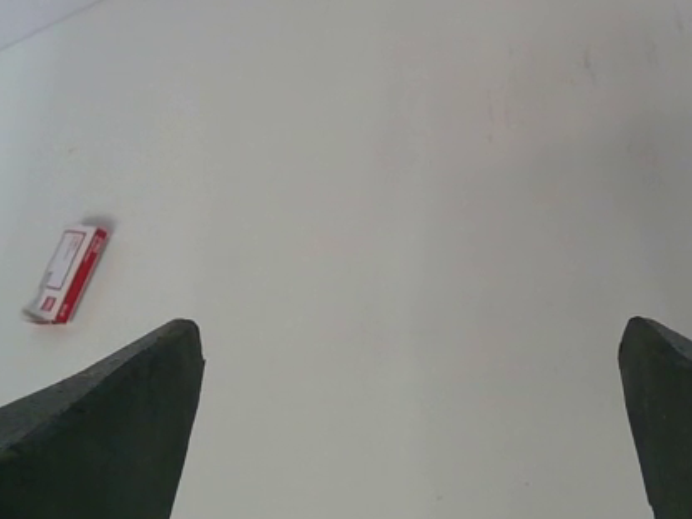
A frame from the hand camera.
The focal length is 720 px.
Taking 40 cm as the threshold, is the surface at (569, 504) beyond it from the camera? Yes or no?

No

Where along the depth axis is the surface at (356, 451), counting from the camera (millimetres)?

339 mm

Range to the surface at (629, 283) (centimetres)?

30.2 cm

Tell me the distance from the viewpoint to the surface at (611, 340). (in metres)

0.296 m

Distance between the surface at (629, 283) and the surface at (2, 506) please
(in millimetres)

274 mm

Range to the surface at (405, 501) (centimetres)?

31.5 cm

